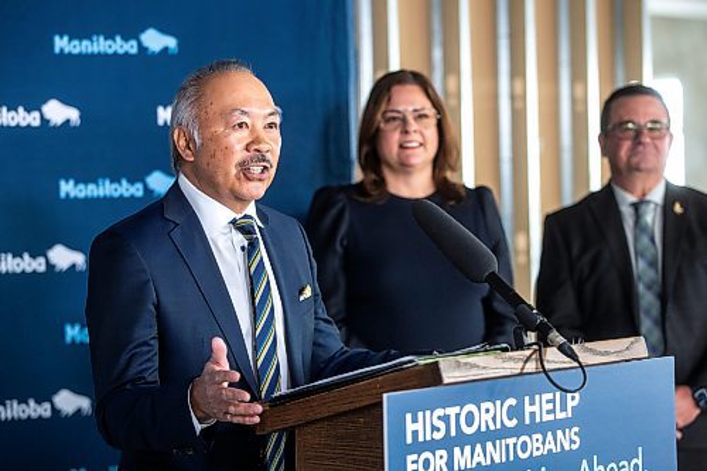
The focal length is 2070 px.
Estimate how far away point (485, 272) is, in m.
3.669
